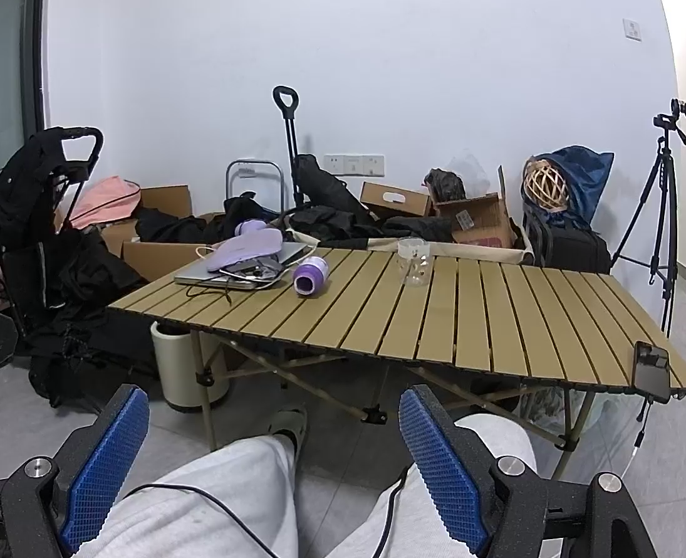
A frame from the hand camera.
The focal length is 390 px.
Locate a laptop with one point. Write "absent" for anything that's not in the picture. (x=218, y=276)
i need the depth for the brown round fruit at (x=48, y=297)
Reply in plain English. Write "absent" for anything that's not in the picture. absent
